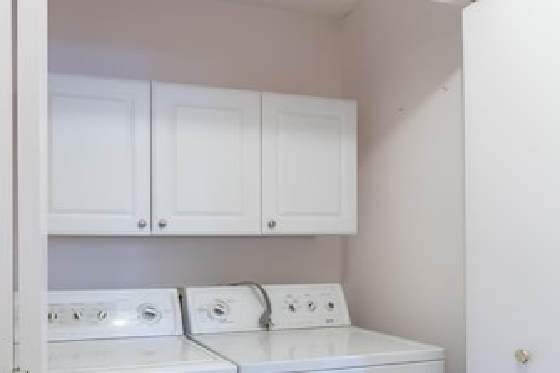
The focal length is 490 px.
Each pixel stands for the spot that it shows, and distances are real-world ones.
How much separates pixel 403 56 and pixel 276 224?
94cm

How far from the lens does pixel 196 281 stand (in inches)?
90.6

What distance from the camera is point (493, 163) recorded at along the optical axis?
1.64 m

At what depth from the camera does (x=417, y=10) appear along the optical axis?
238 centimetres

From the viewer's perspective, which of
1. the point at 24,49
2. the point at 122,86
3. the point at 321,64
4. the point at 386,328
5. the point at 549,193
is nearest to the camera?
the point at 24,49

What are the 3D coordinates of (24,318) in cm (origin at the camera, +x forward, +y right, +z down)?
(74, -42, 22)

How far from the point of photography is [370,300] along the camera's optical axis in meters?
2.48

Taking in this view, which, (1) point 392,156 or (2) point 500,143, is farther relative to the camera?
(1) point 392,156

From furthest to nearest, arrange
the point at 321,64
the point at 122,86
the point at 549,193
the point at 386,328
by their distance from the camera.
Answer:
1. the point at 321,64
2. the point at 386,328
3. the point at 122,86
4. the point at 549,193

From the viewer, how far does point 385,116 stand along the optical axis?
8.27ft

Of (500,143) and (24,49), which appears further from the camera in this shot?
(500,143)

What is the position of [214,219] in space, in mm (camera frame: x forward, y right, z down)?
(2062, -281, 144)

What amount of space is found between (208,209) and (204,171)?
0.16m

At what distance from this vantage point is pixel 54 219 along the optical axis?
1745mm

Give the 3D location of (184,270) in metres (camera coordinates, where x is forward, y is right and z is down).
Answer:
(2.29, -0.46, 0.40)

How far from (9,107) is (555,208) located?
1.35 m

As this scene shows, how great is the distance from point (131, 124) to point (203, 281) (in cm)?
83

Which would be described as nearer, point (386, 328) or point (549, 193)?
point (549, 193)

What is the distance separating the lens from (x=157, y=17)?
2368 mm

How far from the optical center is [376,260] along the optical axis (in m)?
2.48

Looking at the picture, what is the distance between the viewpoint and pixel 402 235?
236cm

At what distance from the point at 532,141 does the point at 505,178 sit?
12cm

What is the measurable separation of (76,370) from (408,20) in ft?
6.56
